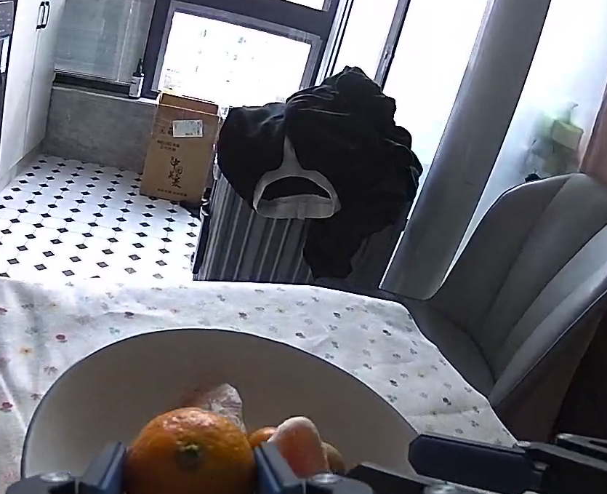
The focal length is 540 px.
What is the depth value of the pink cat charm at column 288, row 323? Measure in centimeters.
No pink cat charm visible
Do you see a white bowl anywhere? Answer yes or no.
Yes
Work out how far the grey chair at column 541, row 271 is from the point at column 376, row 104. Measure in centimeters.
Around 48.8 centimetres
